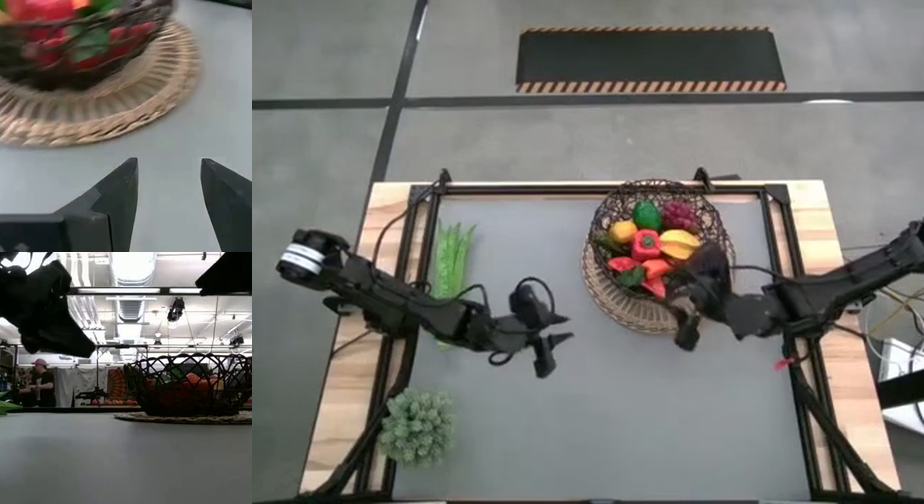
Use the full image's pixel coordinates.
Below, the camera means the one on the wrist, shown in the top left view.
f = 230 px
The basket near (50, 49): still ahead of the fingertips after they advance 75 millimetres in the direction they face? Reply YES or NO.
YES
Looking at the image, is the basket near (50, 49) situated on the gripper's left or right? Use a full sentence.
The basket near (50, 49) is positioned to the gripper's left.
